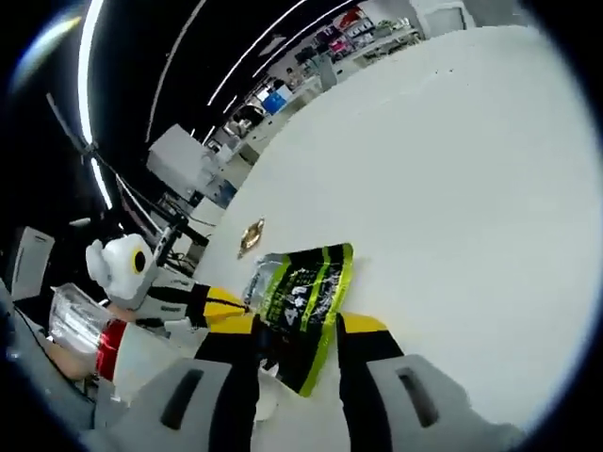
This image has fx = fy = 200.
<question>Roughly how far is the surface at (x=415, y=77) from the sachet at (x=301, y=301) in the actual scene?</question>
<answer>Approx. 42.1 centimetres.</answer>
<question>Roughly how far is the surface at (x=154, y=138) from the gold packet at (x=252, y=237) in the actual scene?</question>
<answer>Approx. 492.2 centimetres.</answer>
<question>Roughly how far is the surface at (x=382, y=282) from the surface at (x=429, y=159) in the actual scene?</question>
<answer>Approx. 11.5 centimetres.</answer>
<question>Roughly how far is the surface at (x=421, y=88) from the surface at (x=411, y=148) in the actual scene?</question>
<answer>Approx. 17.3 centimetres.</answer>
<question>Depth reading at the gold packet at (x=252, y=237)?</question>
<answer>Approx. 32.3 centimetres.</answer>
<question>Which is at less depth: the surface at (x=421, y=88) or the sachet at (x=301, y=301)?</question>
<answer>The sachet at (x=301, y=301).</answer>
